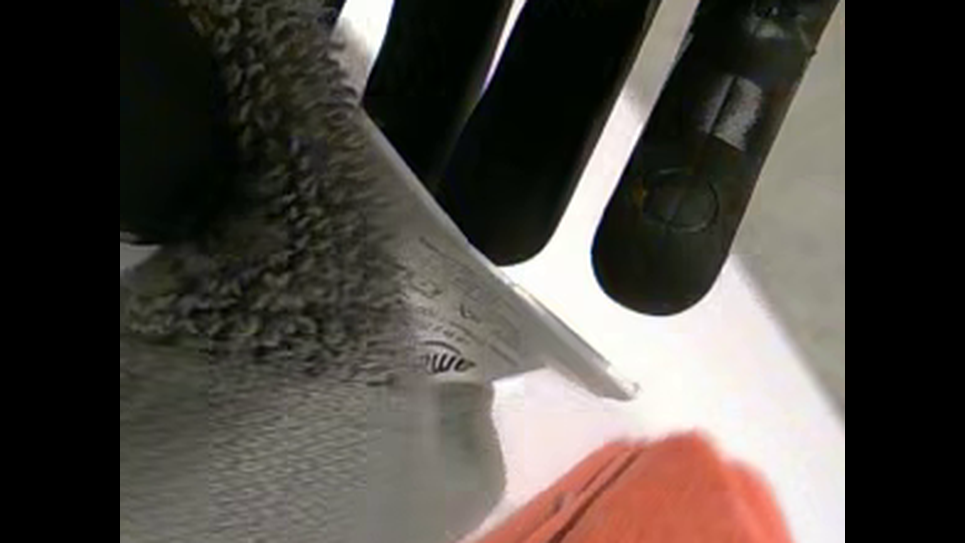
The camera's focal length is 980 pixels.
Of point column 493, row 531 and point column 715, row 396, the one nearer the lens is point column 493, row 531.
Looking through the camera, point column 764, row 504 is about 44 centimetres away.
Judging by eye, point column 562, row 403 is 46 centimetres from the camera.
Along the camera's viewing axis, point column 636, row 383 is 52 centimetres out.
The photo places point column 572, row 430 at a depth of 46 centimetres.
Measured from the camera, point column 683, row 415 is 55 centimetres away.
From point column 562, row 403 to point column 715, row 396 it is 16 centimetres.
